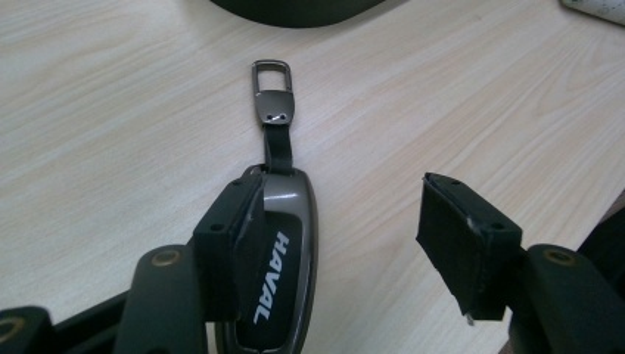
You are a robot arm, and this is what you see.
Between the silver carabiner and the black car key fob near 270,328, what's closest to the camera?
Answer:
The black car key fob
Does the width of the silver carabiner exceed 0.008 metres? (yes/no)
Answer:
Yes
